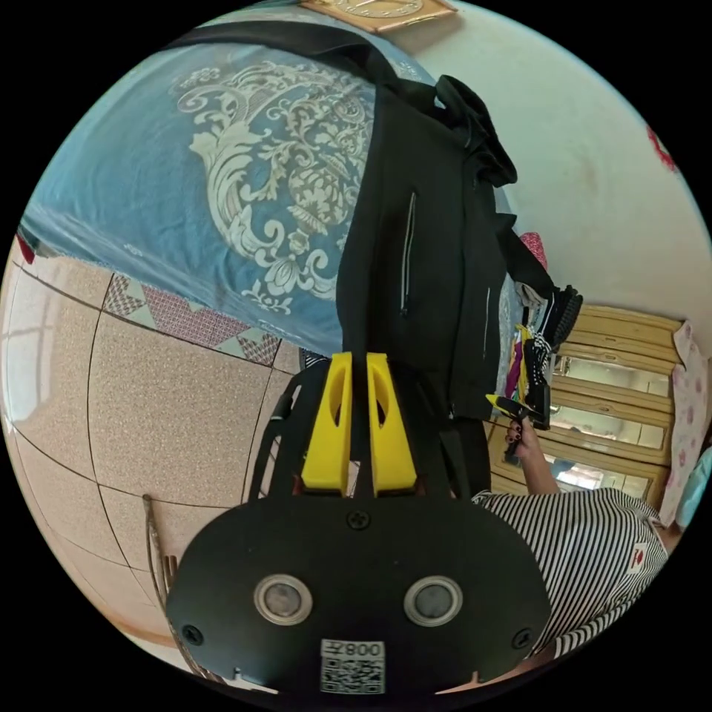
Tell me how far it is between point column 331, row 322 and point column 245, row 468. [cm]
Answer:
About 91 centimeters
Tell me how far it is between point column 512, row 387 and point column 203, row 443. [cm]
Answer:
About 145 centimeters
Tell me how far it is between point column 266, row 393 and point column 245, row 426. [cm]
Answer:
About 18 centimeters
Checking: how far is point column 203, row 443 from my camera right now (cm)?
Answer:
About 68 centimeters
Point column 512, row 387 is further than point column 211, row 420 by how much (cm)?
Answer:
About 20 centimeters
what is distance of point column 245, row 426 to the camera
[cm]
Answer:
About 79 centimeters
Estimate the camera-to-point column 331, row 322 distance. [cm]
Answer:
About 27 centimeters
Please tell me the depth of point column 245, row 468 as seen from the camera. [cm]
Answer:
About 81 centimeters
